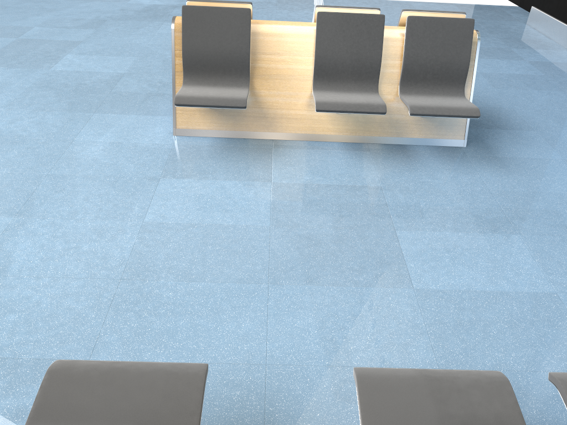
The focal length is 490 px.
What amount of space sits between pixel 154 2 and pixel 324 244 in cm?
608

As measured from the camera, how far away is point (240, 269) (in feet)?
8.38

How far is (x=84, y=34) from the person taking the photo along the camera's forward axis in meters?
5.87

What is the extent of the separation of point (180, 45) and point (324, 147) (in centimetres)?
130

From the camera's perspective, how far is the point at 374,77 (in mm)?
3652

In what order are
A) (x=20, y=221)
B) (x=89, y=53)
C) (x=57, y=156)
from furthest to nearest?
(x=89, y=53), (x=57, y=156), (x=20, y=221)

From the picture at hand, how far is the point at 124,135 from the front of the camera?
147 inches

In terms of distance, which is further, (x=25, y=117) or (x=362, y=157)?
(x=25, y=117)

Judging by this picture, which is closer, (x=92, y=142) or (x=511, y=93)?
(x=92, y=142)

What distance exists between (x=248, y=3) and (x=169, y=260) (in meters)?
2.13

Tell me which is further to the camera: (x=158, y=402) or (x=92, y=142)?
(x=92, y=142)

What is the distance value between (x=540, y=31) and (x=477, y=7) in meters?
1.51

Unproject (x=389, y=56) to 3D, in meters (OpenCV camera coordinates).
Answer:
(0.79, -1.17, 3.66)

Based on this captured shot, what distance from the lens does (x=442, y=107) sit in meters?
3.41

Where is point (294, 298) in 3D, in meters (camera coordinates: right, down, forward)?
(0.06, 0.42, 2.40)

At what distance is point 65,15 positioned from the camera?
651 cm

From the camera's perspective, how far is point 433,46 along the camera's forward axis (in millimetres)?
3580

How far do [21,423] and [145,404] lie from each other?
0.69 metres

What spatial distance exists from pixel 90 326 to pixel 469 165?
276 cm

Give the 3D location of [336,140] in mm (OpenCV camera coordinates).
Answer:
(414, -560, 3808)

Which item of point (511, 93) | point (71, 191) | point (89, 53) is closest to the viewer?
point (71, 191)

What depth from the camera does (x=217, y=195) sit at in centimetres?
312

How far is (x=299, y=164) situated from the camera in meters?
3.49
